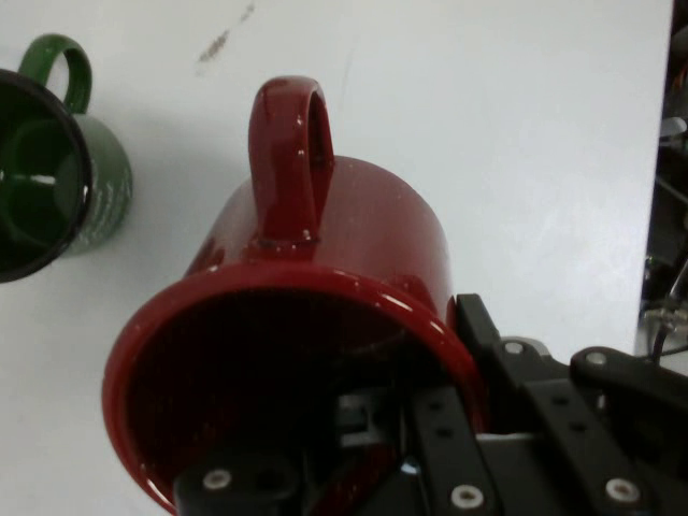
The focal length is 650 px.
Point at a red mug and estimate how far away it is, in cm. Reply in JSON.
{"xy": [318, 268], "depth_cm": 12.8}
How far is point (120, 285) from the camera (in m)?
0.35
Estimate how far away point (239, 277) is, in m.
0.13
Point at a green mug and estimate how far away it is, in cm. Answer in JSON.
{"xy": [66, 171], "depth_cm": 34.8}
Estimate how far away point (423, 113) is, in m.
0.35
